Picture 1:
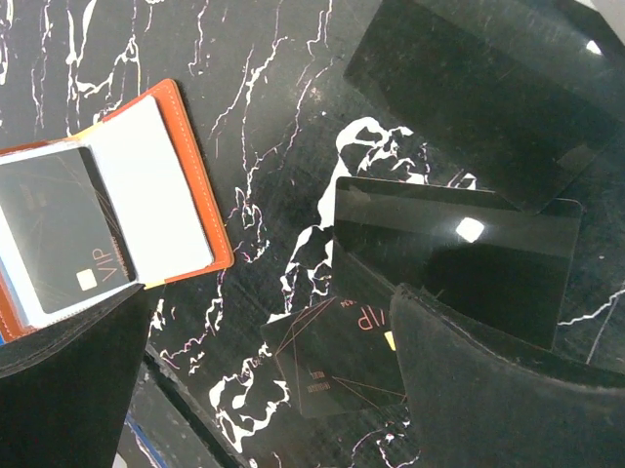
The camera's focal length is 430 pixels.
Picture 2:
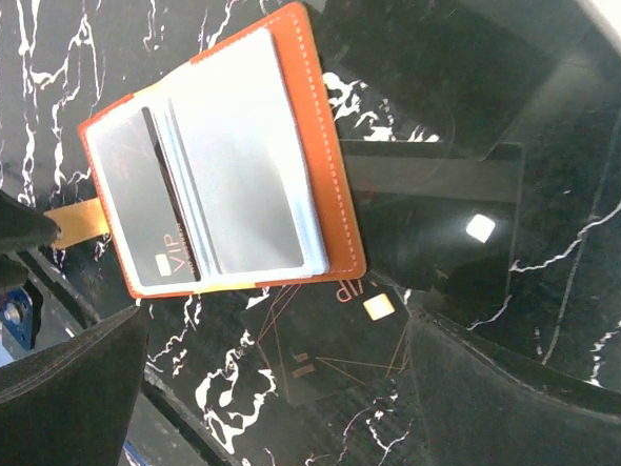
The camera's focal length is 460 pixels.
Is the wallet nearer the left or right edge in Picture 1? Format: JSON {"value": "left"}
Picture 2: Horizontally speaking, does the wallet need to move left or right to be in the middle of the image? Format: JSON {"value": "right"}
